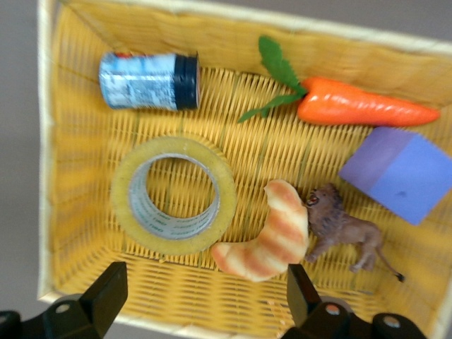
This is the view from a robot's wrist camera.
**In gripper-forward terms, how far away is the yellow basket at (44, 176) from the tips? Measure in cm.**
7.5 cm

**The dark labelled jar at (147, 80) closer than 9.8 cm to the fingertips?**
no

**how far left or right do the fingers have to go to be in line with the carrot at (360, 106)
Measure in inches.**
5.1 in to the right

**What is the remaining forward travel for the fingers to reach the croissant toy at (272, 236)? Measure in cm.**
10.7 cm

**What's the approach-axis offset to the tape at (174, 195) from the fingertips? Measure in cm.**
13.8 cm

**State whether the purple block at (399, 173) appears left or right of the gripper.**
right

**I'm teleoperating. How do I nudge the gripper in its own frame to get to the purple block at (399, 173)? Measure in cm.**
15.3 cm to the right / 5.0 cm up / 6.4 cm forward

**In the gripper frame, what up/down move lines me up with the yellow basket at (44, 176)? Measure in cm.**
4.7 cm up

